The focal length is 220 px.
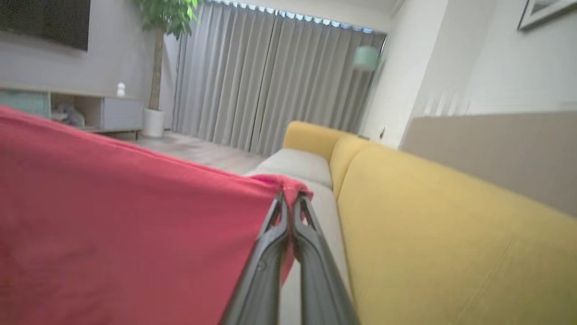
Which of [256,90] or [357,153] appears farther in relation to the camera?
[256,90]

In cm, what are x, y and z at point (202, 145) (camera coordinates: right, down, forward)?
(-125.4, -50.4, 320.2)

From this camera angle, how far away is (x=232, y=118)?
3.54m

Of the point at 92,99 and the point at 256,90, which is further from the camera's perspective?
the point at 256,90

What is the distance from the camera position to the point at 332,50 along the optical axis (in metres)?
3.12

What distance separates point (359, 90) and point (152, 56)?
291.0 centimetres

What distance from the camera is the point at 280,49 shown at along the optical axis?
3.22 meters

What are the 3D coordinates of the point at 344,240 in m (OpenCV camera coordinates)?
(0.218, 0.236, 0.869)

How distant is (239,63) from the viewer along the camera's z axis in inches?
131.53

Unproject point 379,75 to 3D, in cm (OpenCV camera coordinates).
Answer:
(114.3, -132.5, 277.2)

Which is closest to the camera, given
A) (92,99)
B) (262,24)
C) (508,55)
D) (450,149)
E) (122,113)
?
(450,149)

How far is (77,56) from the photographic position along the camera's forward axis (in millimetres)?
2069

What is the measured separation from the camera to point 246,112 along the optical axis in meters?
3.49

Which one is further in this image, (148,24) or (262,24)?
(262,24)

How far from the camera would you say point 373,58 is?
2.58 metres

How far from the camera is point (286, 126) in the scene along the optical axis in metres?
3.45

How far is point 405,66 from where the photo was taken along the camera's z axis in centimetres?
178.6

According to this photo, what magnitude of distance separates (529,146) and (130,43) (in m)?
3.62

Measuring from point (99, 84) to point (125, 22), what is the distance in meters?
0.80

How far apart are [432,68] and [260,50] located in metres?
2.64

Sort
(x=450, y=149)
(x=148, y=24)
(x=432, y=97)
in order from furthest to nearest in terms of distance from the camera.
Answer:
(x=148, y=24), (x=432, y=97), (x=450, y=149)

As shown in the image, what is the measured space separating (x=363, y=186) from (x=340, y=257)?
319mm

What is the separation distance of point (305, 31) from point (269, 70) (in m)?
0.72
